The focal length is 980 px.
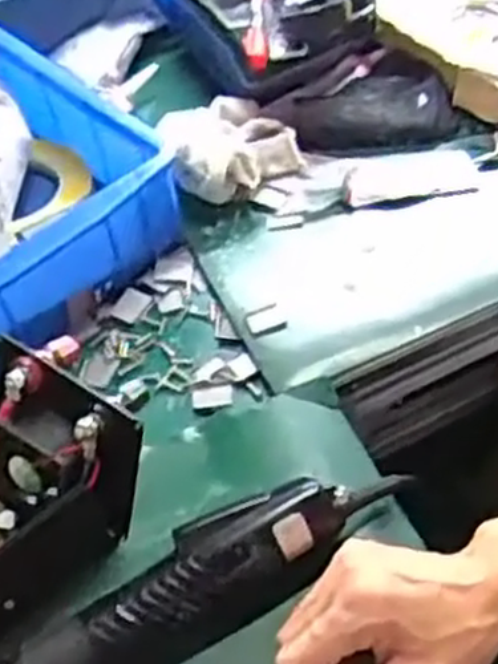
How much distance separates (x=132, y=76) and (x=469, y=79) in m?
0.258

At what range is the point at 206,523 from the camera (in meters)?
0.498

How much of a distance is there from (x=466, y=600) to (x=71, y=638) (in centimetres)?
19.1

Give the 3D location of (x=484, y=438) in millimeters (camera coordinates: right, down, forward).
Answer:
(290, 132, 1176)

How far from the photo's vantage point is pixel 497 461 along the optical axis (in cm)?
118.6

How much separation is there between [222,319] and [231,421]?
0.257 feet

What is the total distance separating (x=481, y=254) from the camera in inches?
25.10

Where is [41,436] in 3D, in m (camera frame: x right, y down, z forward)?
(-0.107, 0.055, 0.530)

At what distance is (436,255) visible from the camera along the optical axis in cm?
64.3

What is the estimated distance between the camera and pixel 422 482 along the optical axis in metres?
1.195

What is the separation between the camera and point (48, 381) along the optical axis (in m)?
0.513

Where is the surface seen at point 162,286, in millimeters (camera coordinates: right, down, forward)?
(-56, -30, 661)

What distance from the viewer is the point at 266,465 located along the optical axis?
55.9 centimetres

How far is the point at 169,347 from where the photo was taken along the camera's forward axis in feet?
2.069

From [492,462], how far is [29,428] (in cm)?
78.6

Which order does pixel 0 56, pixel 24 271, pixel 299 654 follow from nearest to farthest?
pixel 299 654, pixel 24 271, pixel 0 56

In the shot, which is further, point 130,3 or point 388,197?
point 130,3

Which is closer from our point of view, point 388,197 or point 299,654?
point 299,654

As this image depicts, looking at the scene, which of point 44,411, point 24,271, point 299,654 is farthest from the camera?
point 24,271

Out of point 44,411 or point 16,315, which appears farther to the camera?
point 16,315

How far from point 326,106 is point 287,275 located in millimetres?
154

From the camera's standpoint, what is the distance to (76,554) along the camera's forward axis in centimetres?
55.7

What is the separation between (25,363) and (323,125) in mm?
304
